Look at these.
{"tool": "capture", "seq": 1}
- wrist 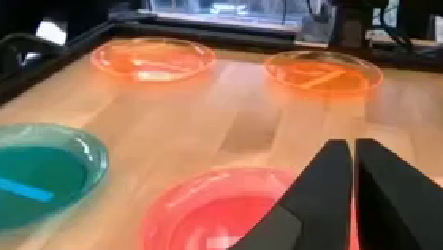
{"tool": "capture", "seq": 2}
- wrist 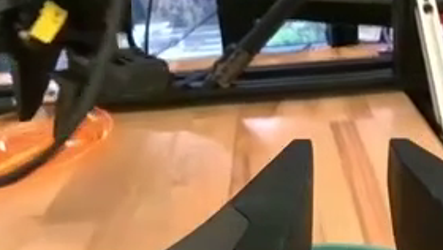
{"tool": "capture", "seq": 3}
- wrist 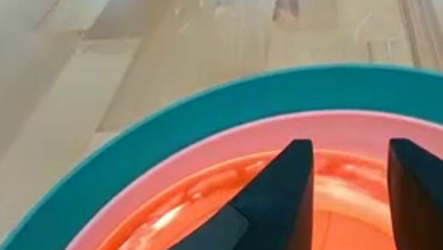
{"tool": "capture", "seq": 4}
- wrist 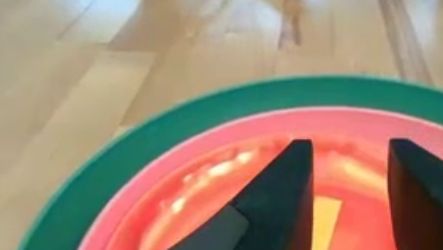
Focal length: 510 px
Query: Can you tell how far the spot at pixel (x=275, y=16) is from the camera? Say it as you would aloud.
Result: Four hundred sixty-nine millimetres
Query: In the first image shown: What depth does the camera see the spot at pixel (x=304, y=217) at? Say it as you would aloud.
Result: Seventy millimetres
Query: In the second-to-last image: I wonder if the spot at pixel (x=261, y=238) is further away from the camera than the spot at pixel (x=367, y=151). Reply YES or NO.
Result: NO
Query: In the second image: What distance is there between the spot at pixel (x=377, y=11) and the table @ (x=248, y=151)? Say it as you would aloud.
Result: Three hundred ninety-one millimetres
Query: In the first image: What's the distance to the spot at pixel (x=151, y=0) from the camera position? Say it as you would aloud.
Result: Two thousand four hundred seventy-eight millimetres
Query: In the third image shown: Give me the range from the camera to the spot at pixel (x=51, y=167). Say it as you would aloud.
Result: Two hundred ninety-eight millimetres
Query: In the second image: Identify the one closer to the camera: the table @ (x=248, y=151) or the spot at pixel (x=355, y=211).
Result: The spot at pixel (x=355, y=211)
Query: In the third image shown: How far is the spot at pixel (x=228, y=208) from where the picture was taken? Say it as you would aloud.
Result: Seventy-four millimetres
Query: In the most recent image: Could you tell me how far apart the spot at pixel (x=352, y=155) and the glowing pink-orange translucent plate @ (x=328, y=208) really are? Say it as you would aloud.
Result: Thirty millimetres
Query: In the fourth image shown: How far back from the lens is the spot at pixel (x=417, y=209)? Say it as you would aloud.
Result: Eighty-two millimetres
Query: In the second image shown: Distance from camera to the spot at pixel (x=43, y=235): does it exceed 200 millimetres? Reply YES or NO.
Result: YES
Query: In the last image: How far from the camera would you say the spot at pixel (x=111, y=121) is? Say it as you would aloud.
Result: Three hundred forty-nine millimetres
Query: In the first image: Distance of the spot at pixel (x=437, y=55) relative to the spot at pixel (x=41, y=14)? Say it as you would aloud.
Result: Two thousand one hundred seventy-one millimetres
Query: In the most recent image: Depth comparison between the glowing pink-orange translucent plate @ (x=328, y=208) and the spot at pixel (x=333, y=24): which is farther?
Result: The spot at pixel (x=333, y=24)
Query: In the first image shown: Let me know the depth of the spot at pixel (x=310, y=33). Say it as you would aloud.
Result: Seven hundred eighty-five millimetres
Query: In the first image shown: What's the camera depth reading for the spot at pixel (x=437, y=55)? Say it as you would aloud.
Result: Seven hundred seven millimetres
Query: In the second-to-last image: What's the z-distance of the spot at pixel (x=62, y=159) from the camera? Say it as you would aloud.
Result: Three hundred one millimetres
